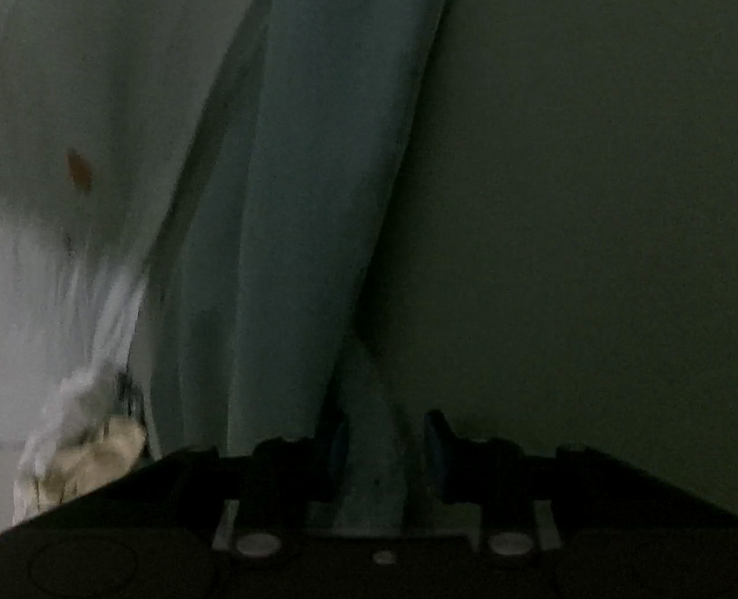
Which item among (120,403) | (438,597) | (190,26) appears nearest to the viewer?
(438,597)

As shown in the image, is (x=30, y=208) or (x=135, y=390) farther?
(x=135, y=390)

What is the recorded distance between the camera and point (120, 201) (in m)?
0.519

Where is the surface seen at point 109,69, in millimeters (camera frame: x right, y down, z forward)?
(-288, -255, 361)

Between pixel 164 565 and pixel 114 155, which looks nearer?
pixel 164 565

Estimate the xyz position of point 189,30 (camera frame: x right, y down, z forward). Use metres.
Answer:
(-0.197, -0.291, 0.370)

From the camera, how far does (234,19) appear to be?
380 mm

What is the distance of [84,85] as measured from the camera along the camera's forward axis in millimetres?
362

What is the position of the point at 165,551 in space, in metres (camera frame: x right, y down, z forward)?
(-0.030, 0.036, 0.050)

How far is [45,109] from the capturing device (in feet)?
1.176

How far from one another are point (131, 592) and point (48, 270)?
2.306 ft

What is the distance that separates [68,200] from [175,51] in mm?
255

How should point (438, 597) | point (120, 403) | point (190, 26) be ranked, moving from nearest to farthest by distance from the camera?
point (438, 597) → point (190, 26) → point (120, 403)

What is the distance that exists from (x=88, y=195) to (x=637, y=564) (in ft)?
2.087

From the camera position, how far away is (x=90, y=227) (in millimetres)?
529

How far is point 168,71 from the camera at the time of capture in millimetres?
401

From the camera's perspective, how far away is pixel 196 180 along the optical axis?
549mm

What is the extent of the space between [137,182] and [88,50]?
20.9 cm

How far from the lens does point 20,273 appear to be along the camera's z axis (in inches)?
20.52

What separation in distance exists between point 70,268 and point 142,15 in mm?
416

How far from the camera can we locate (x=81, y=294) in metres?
0.619

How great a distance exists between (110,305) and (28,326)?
183mm
